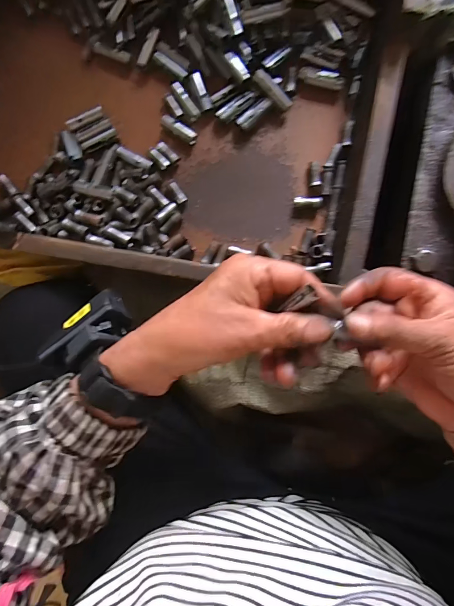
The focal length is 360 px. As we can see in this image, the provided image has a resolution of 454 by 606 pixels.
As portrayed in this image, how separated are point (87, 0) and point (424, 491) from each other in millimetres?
638

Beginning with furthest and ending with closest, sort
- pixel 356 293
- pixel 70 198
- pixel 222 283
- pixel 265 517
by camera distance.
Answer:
pixel 70 198, pixel 265 517, pixel 356 293, pixel 222 283

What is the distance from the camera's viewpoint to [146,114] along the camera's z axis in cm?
36.1

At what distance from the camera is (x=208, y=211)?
1.201ft

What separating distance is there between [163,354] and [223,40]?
0.28 metres

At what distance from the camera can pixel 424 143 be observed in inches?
12.74

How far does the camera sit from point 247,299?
0.23m

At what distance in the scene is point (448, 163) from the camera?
31.0cm

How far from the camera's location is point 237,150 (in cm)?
36.0

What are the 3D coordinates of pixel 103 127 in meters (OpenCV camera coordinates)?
(-0.121, -0.171, 0.352)

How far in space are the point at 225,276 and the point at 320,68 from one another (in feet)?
0.85

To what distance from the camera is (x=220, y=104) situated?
34.9 cm

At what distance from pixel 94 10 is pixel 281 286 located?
33.5cm

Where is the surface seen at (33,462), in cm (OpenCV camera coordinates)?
(-12.6, 10.3, 23.3)

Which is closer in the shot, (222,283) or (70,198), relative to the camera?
(222,283)

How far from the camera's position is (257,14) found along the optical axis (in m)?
0.32

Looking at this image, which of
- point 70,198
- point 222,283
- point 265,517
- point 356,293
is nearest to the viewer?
point 222,283

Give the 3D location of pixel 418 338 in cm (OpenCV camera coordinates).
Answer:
(11.8, 2.2, 22.0)

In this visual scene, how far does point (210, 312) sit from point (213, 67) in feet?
0.86

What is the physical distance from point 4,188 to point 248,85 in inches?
10.26

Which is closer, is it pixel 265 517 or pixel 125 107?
pixel 265 517

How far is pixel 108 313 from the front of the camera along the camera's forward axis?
10.49 inches

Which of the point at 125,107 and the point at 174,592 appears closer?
the point at 174,592
